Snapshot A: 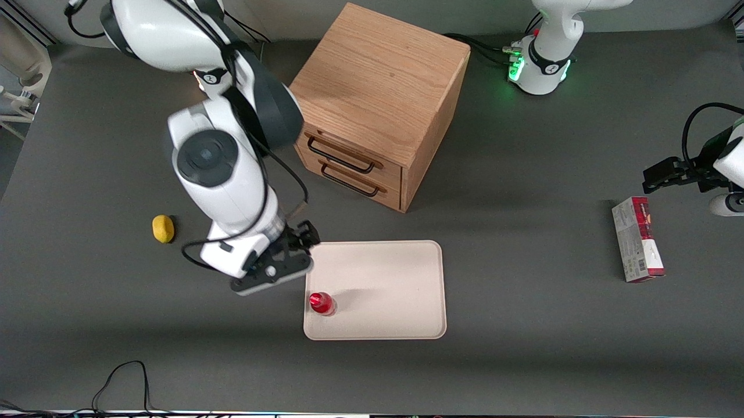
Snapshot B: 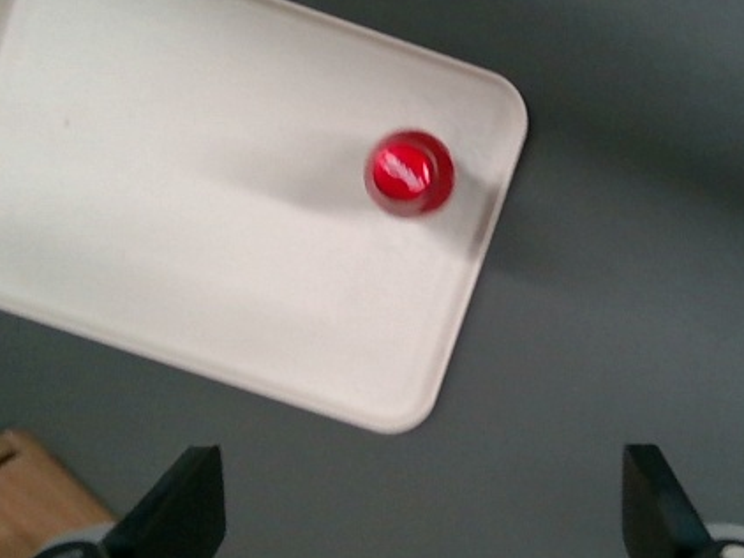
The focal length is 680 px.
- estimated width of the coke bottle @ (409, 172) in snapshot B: 5.1 centimetres
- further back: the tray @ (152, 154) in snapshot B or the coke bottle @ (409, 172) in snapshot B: the tray
